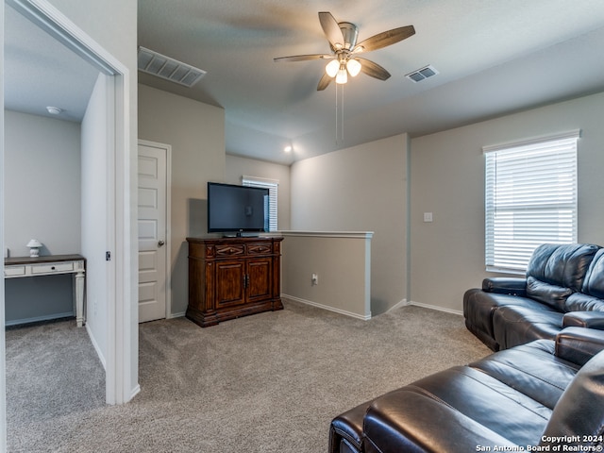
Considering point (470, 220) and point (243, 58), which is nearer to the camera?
point (243, 58)

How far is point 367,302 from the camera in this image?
140 inches

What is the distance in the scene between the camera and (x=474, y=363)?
1.50 metres

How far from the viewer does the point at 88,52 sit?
5.31ft

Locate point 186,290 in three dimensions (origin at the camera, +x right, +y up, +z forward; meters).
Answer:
(-1.48, -0.82, 3.70)

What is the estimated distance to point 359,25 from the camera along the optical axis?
2342 millimetres

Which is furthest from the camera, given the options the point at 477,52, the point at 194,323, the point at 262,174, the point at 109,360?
the point at 262,174

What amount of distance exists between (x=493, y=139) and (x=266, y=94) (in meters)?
2.85

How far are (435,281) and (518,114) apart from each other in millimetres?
2275

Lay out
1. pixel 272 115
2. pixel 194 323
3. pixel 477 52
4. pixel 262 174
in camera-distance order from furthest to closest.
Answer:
pixel 262 174 → pixel 272 115 → pixel 194 323 → pixel 477 52

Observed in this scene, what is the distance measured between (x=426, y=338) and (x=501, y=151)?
242 cm

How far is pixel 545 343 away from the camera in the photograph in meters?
1.76

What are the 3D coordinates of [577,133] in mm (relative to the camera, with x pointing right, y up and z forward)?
(2824, 954, 2967)

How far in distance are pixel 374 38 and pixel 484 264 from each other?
296cm

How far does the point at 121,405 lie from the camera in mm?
1804

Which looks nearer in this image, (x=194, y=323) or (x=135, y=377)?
(x=135, y=377)

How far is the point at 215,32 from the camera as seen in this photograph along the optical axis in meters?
2.42

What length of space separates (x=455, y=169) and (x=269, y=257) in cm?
276

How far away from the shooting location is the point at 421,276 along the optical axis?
13.8 feet

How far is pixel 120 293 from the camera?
1.84 meters

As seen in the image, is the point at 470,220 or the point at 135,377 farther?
the point at 470,220

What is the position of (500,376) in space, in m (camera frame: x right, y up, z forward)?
(0.94, -0.71, 1.36)

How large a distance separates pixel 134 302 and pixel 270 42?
7.80ft
